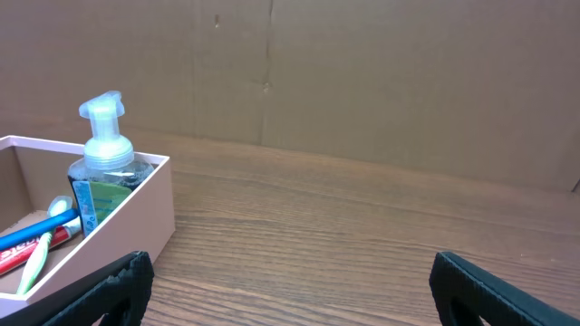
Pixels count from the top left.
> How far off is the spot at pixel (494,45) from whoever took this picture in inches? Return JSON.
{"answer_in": 19.9}
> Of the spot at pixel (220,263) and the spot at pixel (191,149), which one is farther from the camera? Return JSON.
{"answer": "spot at pixel (191,149)"}
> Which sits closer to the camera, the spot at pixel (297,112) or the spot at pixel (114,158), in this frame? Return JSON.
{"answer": "spot at pixel (114,158)"}
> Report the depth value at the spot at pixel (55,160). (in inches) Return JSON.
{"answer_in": 13.4}
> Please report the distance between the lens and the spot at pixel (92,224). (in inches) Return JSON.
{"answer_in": 11.8}
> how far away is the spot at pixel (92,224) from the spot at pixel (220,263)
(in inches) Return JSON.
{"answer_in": 5.5}
